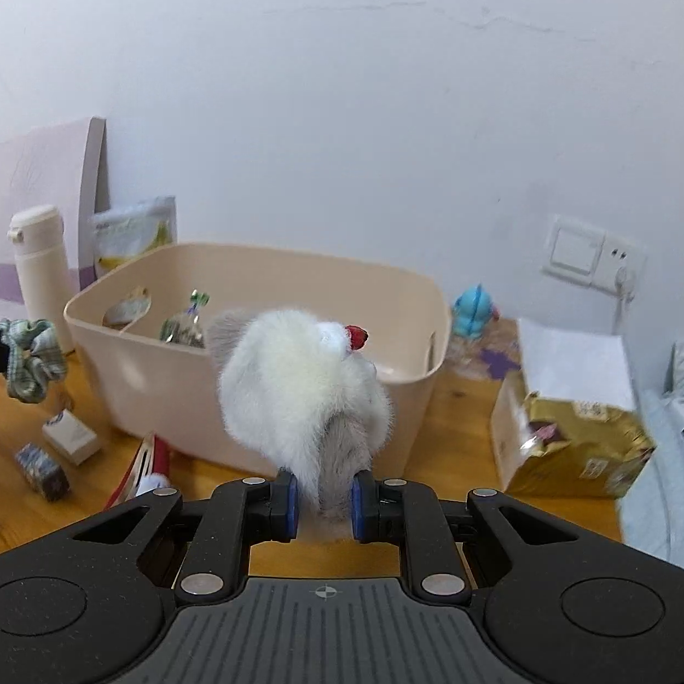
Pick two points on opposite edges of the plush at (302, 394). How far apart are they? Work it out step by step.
Physical size ≈ 8.0 cm
Edge pixels: (283, 309), (335, 538)
Size in pixels = √((335 − 283)² + (538 − 309)²) = 235 px
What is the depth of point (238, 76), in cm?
50.9
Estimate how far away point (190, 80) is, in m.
0.524
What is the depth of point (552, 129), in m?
0.437
